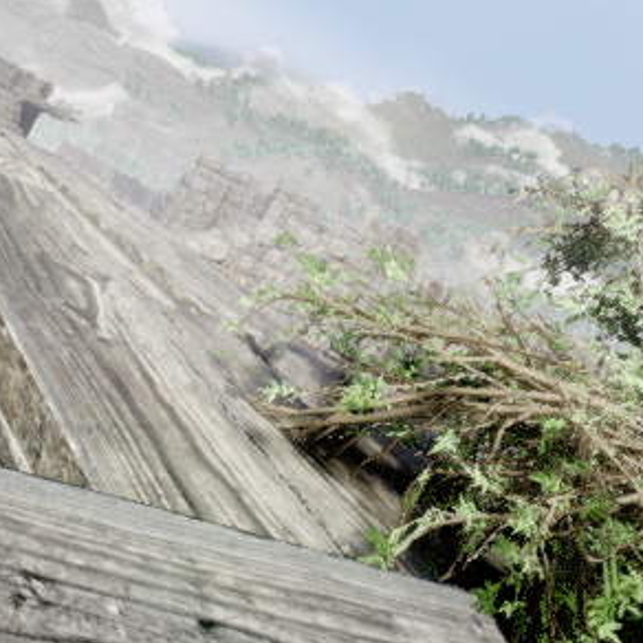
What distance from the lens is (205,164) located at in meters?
26.0

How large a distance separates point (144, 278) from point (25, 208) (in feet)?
2.56

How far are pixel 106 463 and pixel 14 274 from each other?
0.82m

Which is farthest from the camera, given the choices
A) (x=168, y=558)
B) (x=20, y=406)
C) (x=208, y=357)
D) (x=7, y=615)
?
(x=208, y=357)

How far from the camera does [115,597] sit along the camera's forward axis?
1023 mm

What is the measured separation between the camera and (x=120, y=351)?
188 cm

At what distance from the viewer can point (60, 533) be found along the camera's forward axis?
1091 millimetres

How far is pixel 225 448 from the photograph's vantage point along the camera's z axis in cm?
172

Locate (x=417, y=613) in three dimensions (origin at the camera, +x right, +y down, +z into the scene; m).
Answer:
(0.18, 0.53, 1.38)

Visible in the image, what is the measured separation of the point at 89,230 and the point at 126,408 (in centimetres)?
222

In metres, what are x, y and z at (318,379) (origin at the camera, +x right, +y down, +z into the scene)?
(-0.01, 0.22, 2.91)

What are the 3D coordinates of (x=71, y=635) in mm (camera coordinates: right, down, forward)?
(-299, 368, 918)

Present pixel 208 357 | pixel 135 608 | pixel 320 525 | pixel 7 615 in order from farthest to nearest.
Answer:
pixel 208 357
pixel 320 525
pixel 135 608
pixel 7 615

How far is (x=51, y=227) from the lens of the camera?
99.0 inches

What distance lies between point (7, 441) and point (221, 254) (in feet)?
50.4

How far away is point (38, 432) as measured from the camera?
4.83ft

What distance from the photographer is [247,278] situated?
1751cm

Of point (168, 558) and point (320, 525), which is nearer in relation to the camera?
point (168, 558)

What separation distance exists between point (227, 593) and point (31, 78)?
3341cm

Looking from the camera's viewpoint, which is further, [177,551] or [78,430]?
[78,430]

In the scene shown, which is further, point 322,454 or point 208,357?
point 208,357

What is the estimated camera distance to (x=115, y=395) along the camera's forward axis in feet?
5.41

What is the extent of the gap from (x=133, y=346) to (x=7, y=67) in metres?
32.4
